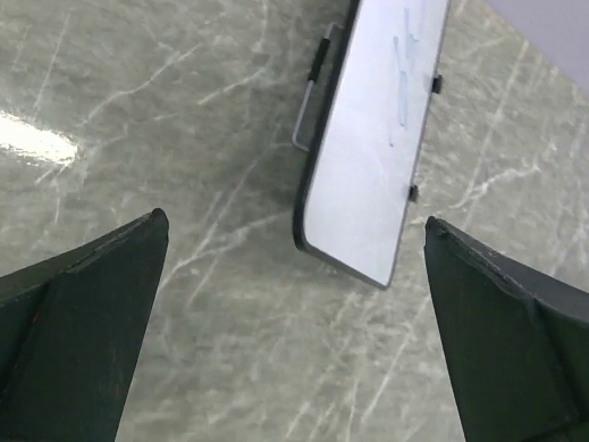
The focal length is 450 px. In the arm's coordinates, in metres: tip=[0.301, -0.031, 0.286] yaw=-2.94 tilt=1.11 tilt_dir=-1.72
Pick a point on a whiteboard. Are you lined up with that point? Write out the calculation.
Whiteboard: pixel (388, 114)
Going straight down, the gripper lands at: (123, 223)
Error right in the image ≈ 0.177 m
Error up in the image ≈ 0.093 m
Image right, in the arm's axes = (cos(yaw), sin(yaw)) = (cos(-2.94), sin(-2.94)) = (-0.980, -0.200)
Image up, in the arm's axes = (-sin(yaw), cos(yaw)) = (0.200, -0.980)
Move = error right × image right + error up × image up = 0.177 × (-0.980, -0.200) + 0.093 × (0.200, -0.980) = (-0.155, -0.127) m
New position = tip + move = (0.301, -0.031) + (-0.155, -0.127) = (0.146, -0.158) m
Length of the move = √((-0.155)² + (-0.127)²) = 0.200 m
Lined up (within 0.02 m)? 0.200 ≥ 0.02, so no
